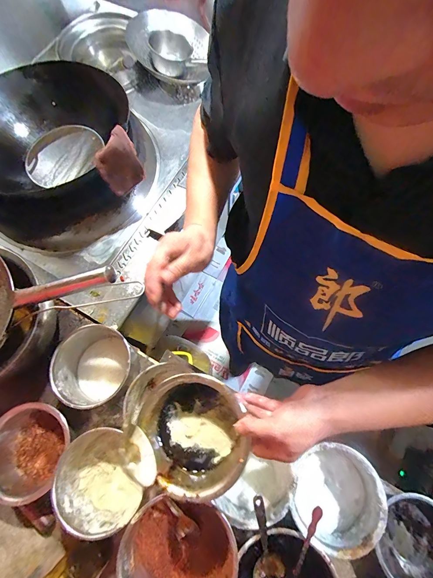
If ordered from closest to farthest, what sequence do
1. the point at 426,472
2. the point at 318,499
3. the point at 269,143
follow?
1. the point at 269,143
2. the point at 318,499
3. the point at 426,472

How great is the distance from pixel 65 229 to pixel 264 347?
0.590m

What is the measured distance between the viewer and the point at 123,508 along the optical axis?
0.528 m

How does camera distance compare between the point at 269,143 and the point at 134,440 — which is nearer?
the point at 269,143

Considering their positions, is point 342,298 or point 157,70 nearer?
point 342,298

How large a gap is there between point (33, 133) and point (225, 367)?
117.5 cm

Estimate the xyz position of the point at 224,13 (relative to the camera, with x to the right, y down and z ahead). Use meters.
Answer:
(0.008, -0.255, 0.258)

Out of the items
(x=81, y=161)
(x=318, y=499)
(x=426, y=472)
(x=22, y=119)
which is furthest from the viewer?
(x=81, y=161)

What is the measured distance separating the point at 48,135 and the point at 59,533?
1.018m

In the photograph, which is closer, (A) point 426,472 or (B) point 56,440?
(B) point 56,440

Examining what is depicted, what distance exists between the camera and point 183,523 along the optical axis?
0.521m

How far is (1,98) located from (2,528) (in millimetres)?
999

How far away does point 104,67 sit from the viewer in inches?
43.26

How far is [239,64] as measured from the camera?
26.6 cm

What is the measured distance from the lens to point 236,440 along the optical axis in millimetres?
443

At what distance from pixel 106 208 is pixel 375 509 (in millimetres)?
859

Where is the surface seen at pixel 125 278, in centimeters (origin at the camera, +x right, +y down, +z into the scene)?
(-23.1, -2.7, 70.3)

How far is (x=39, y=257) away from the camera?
769 millimetres

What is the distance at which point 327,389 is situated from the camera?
0.358m

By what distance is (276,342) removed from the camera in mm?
460

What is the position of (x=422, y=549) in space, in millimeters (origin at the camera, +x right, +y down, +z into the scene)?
(376, 475, 507)

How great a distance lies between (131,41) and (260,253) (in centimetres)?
98.8

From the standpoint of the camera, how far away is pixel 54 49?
989mm
